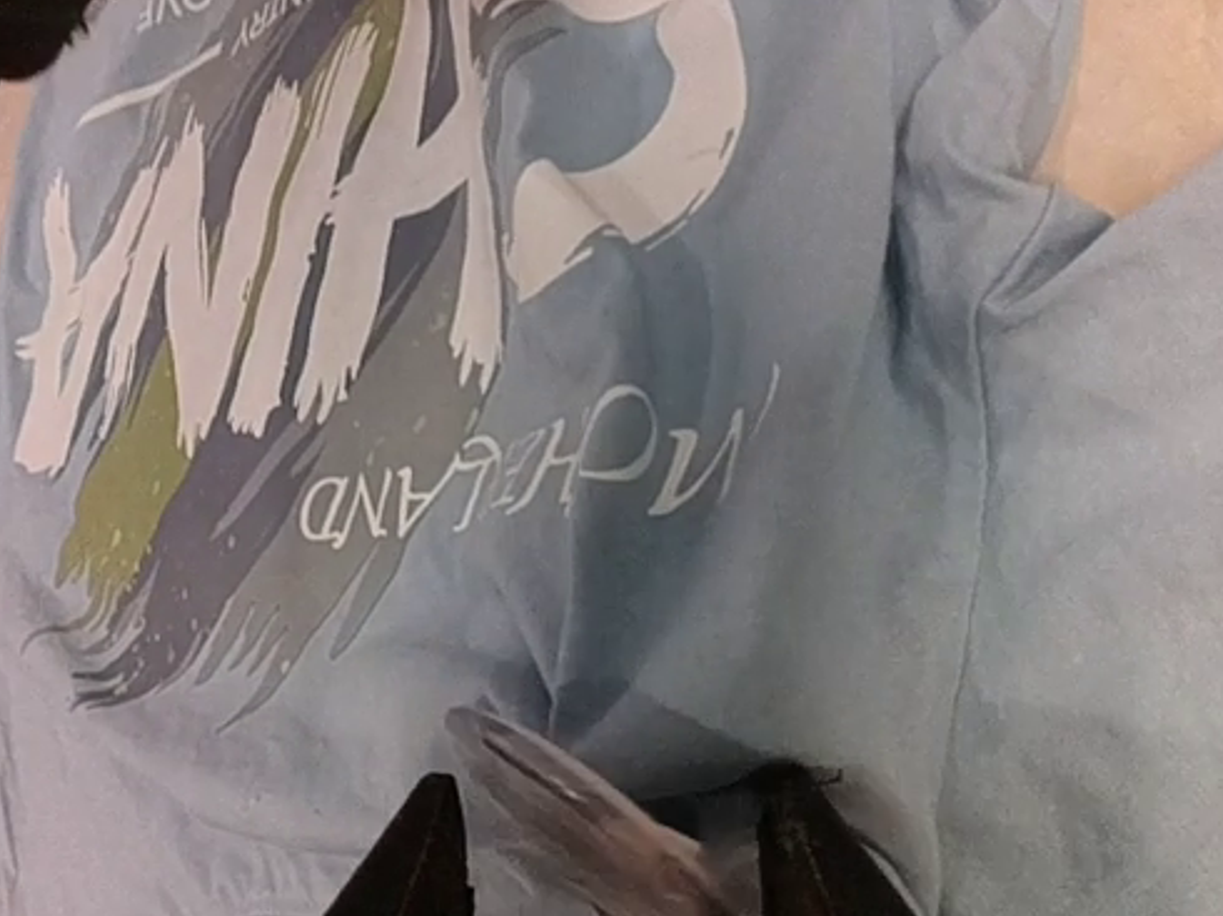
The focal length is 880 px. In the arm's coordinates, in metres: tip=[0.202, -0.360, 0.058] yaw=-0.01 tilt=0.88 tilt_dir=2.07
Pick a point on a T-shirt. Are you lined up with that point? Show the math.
T-shirt: at (725, 430)
Spot straight below the gripper: (726, 764)
Gap right in the picture: about 0.000 m
Gap up in the picture: about 0.052 m
Picture right, in the arm's axes = (cos(yaw), sin(yaw)) = (cos(-0.01), sin(-0.01)) = (1.000, -0.010)
Picture up, in the arm's axes = (-sin(yaw), cos(yaw)) = (0.010, 1.000)
Move = gap right * picture right + gap up * picture up = 0.000 * (1.000, -0.010) + 0.052 * (0.010, 1.000) = (0.001, 0.052) m
Target = tip + move = (0.202, -0.360) + (0.001, 0.052) = (0.203, -0.308) m
Distance to move = sqrt(0.001^2 + 0.052^2) = 0.052 m
Lined up (within 0.02 m)? 0.052 >= 0.02, so no
